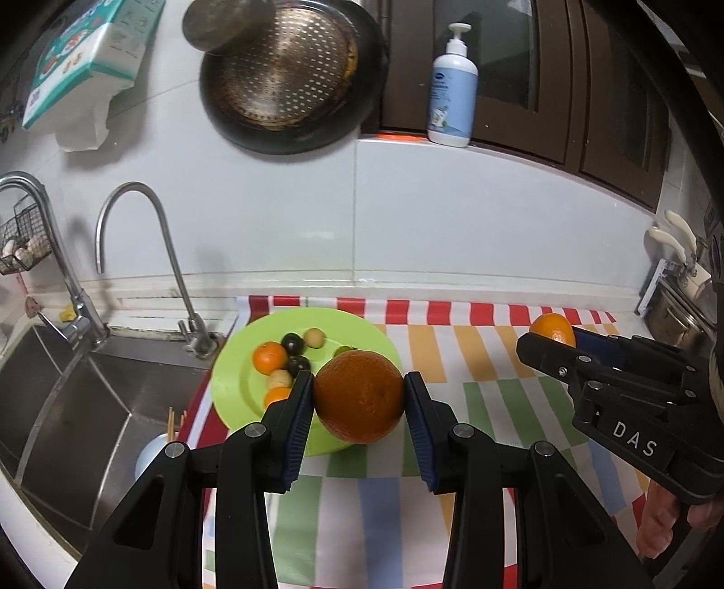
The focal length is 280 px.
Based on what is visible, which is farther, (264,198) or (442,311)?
(442,311)

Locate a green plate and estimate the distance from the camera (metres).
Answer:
[235,385], 0.284 metres

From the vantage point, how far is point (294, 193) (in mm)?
330

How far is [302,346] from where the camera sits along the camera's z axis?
0.33 metres

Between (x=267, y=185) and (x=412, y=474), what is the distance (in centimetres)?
36.8

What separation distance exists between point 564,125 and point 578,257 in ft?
0.79

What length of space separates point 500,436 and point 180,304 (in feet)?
1.65

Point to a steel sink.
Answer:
(68, 408)

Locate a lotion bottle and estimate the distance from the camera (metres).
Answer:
(453, 91), 0.252 metres

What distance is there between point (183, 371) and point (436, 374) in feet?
1.13

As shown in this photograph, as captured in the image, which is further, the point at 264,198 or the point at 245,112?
the point at 264,198

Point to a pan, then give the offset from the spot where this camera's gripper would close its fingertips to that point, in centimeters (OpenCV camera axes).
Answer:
(290, 77), offset (-7.1, -27.2, 7.7)

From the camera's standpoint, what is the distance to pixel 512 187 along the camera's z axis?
1.054 ft

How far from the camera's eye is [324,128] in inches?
10.16

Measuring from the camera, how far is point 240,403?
264 millimetres

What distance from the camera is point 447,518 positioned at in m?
0.18

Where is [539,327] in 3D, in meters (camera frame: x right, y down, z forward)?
(0.107, 0.011, 0.140)

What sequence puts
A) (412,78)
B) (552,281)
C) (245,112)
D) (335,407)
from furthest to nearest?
(552,281) > (412,78) > (245,112) > (335,407)

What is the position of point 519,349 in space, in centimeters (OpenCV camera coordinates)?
(9.4, 2.4, 14.2)

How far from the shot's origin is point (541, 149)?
0.34 meters

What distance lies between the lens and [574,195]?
12.48 inches
